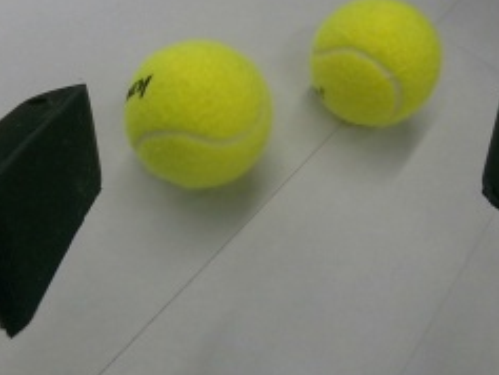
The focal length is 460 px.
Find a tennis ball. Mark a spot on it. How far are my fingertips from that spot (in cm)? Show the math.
Where the fingertips would meet: at (283, 127), depth ~ 10.8 cm
Tennis ball: at (198, 102), depth ~ 17.8 cm
Forward = object depth - fingertip depth = 17.8 - 10.8 = 7.0 cm
Right of the fingertips ~ -3.0 cm
Down from the fingertips ~ -1.3 cm
Total distance = sqrt(forward**2 + right**2 + down**2) = sqrt(7.0**2 + (-3.0)**2 + (-1.3)**2) = 7.7 cm
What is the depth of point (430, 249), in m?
0.221
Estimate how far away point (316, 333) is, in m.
0.192
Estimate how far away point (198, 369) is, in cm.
17.9
